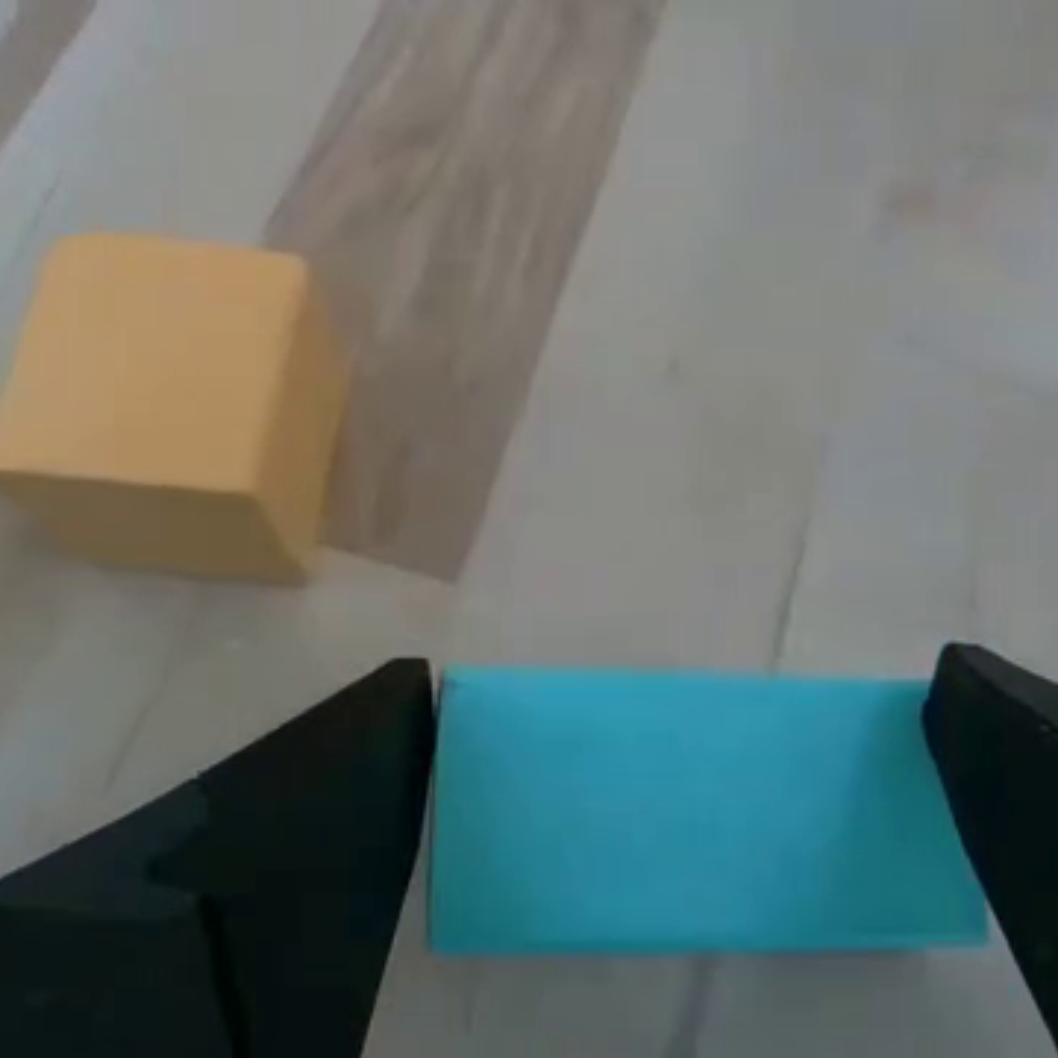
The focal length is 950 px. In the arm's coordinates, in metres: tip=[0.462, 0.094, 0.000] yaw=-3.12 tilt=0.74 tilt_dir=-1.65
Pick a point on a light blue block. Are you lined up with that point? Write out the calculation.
Light blue block: pixel (680, 815)
Spot straight below the gripper: (690, 699)
Offset right in the picture ≈ -0.002 m
Offset up in the picture ≈ -0.013 m
Picture right, in the arm's axes = (cos(yaw), sin(yaw)) = (cos(-3.12), sin(-3.12)) = (-1.000, -0.022)
Picture up, in the arm's axes = (-sin(yaw), cos(yaw)) = (0.022, -1.000)
Move = offset right · picture right + offset up · picture up = -0.002 · (-1.000, -0.022) + (-0.013) · (0.022, -1.000) = (0.002, 0.013) m
Goal = tip + move = (0.462, 0.094) + (0.002, 0.013) = (0.464, 0.107) m
Length of the move = √(0.002² + 0.013²) = 0.013 m
Lined up (within 0.02 m)? 0.013 < 0.02, so yes
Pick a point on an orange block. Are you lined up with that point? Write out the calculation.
Orange block: pixel (163, 404)
Spot straight below the gripper: (690, 699)
Offset right in the picture ≈ -0.055 m
Offset up in the picture ≈ 0.024 m
Picture right, in the arm's axes = (cos(yaw), sin(yaw)) = (cos(-3.12), sin(-3.12)) = (-1.000, -0.022)
Picture up, in the arm's axes = (-sin(yaw), cos(yaw)) = (0.022, -1.000)
Move = offset right · picture right + offset up · picture up = -0.055 · (-1.000, -0.022) + 0.024 · (0.022, -1.000) = (0.056, -0.023) m
Goal = tip + move = (0.462, 0.094) + (0.056, -0.023) = (0.518, 0.071) m
Length of the move = √(0.056² + (-0.023)²) = 0.061 m
Lined up (within 0.02 m)? 0.061 ≥ 0.02, so no
